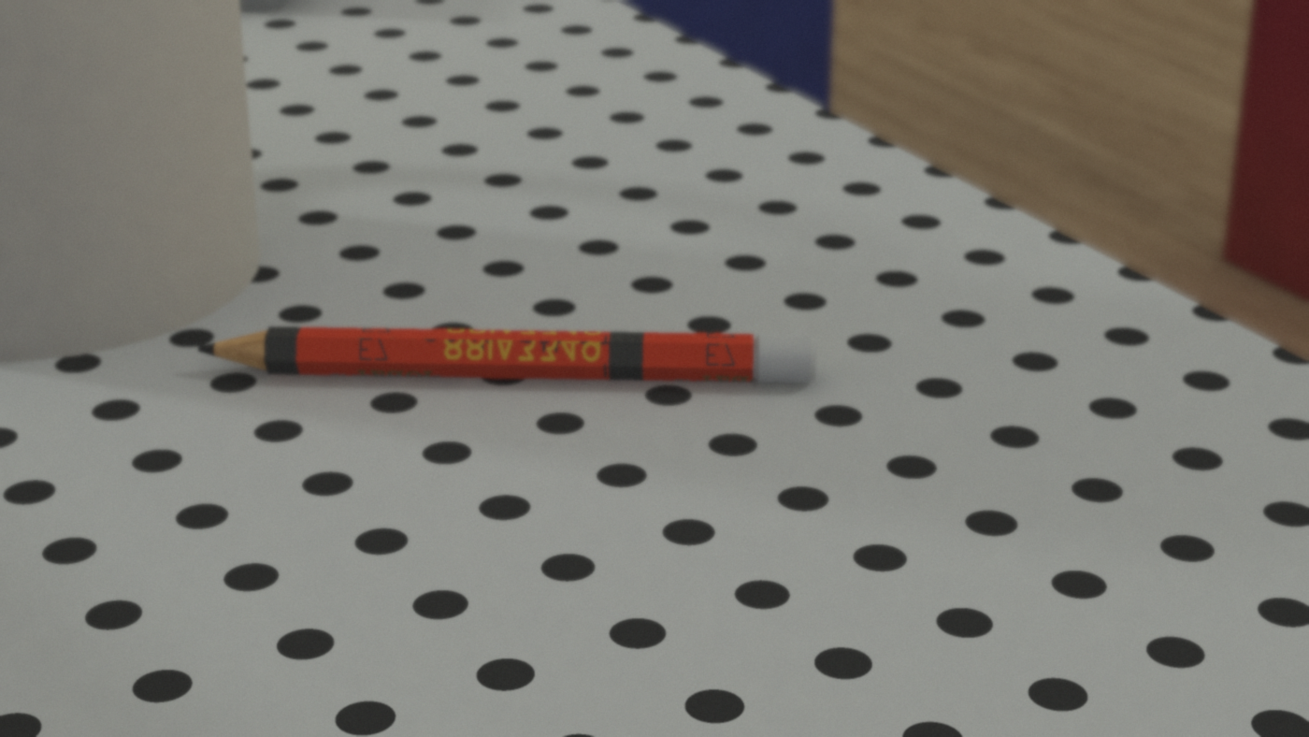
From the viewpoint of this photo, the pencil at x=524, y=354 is 40.3cm away.
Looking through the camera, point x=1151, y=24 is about 314.6cm away.
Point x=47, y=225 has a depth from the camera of 40.4cm.
